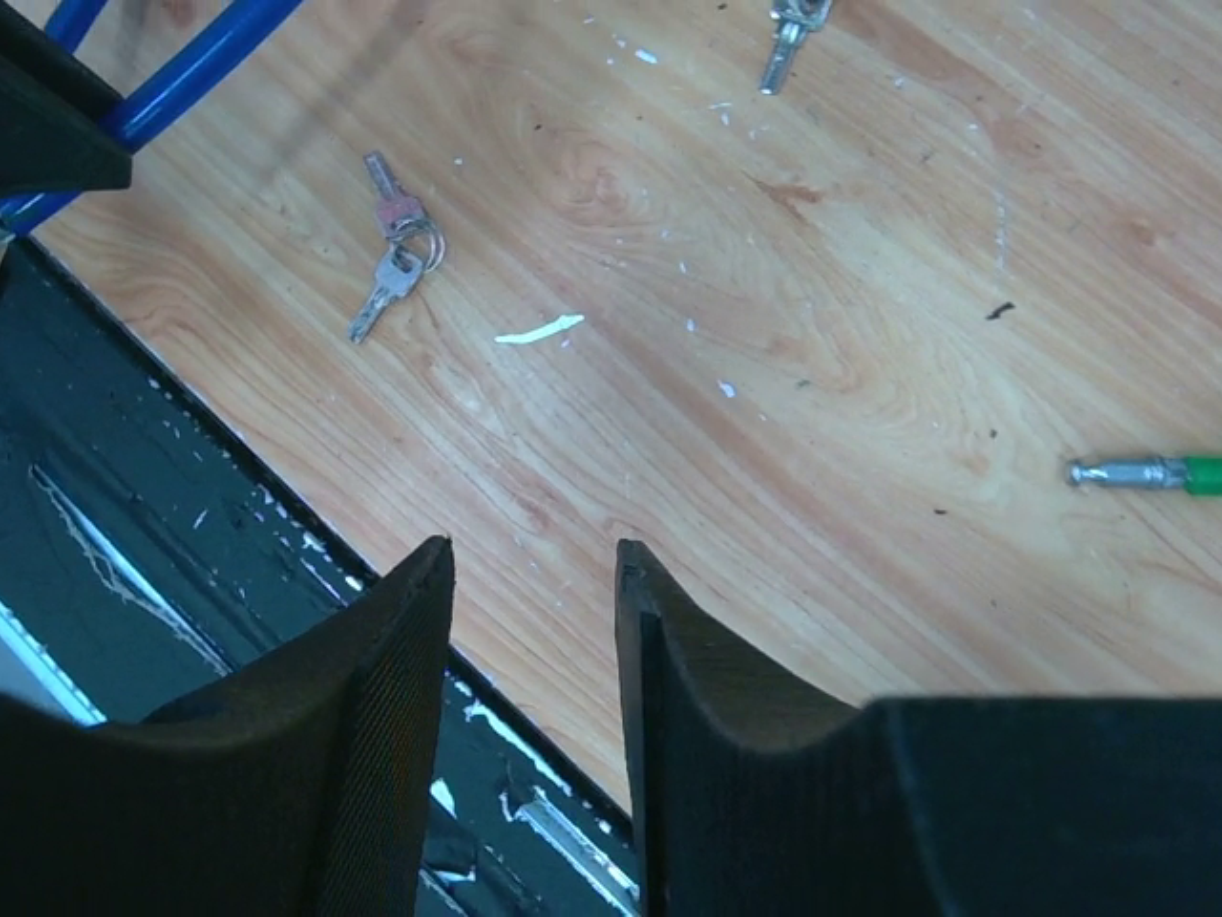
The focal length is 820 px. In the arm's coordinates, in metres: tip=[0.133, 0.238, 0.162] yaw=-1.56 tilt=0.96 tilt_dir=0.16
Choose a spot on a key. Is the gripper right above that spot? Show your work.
Key: at (400, 268)
Going straight down, the gripper lands at: (639, 538)
Offset right in the picture ≈ -0.090 m
Offset up in the picture ≈ 0.103 m
Picture right, in the arm's axes = (cos(yaw), sin(yaw)) = (cos(-1.56), sin(-1.56)) = (0.011, -1.000)
Picture up, in the arm's axes = (-sin(yaw), cos(yaw)) = (1.000, 0.011)
Move = offset right * picture right + offset up * picture up = -0.090 * (0.011, -1.000) + 0.103 * (1.000, 0.011) = (0.102, 0.091) m
New position = tip + move = (0.133, 0.238) + (0.102, 0.091) = (0.235, 0.329) m
Length of the move = sqrt(0.102^2 + 0.091^2) = 0.137 m
Lined up (within 0.02 m)? 0.137 >= 0.02, so no
